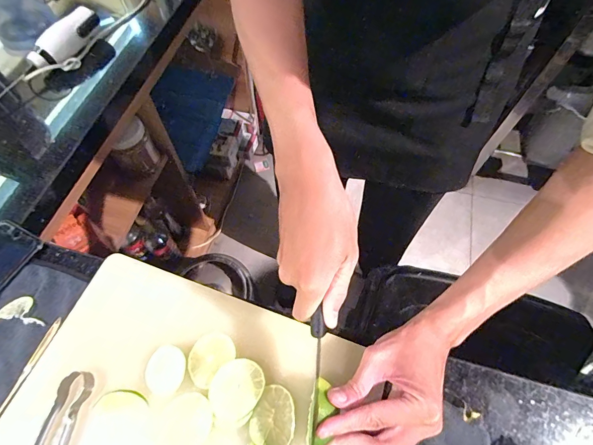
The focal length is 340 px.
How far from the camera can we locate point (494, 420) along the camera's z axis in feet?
1.109

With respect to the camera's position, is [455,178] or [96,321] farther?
[455,178]

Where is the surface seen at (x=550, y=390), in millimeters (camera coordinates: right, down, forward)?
(255, 169, 349)

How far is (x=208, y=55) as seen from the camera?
3.225 feet

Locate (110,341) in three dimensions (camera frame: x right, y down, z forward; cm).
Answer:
(-20.1, 12.8, 35.3)

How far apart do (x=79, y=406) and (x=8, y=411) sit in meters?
0.074

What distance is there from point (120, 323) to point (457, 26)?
0.511 m

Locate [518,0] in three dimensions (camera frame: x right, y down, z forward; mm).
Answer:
(246, -246, 384)

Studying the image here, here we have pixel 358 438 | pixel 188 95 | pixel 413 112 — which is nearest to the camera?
pixel 358 438

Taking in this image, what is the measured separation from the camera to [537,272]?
0.996 feet

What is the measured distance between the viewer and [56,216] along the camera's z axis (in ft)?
1.549

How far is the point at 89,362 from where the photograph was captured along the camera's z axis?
0.337 metres

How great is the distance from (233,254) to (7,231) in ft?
2.686

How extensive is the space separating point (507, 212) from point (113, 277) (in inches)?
53.77

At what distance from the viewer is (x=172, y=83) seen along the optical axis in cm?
90.8

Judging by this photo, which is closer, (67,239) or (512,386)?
(512,386)

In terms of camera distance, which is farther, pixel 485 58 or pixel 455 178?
pixel 455 178

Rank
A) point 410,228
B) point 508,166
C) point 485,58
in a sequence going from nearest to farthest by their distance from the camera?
point 485,58
point 410,228
point 508,166

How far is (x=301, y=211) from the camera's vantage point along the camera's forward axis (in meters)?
0.272

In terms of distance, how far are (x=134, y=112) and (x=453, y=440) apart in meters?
0.684

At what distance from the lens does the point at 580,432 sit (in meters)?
0.334

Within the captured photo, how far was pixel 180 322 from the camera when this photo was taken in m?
0.368

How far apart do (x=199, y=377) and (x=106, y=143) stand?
16.55 inches
